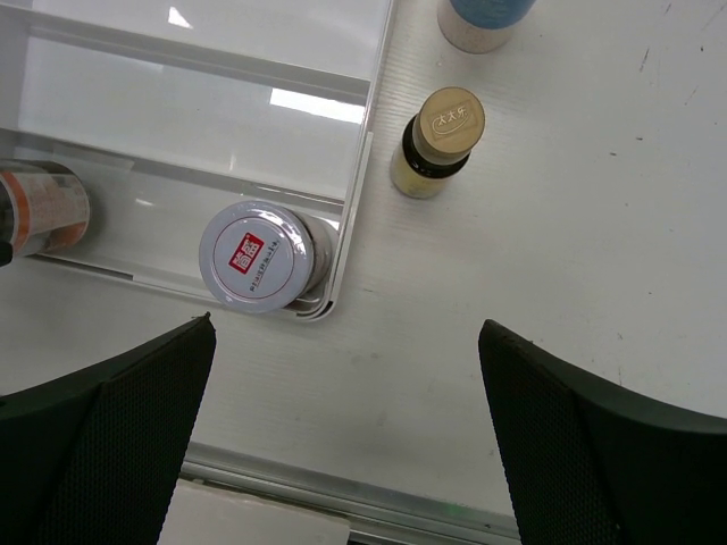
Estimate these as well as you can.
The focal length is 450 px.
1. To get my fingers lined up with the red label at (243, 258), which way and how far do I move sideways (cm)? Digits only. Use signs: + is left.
5.8
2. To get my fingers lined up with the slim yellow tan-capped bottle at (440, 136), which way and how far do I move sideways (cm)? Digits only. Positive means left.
-3.8
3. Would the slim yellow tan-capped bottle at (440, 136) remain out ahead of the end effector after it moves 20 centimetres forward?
No
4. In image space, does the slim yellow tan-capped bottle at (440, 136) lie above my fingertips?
Yes
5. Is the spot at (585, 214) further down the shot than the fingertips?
No
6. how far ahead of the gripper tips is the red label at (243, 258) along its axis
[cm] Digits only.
7.7
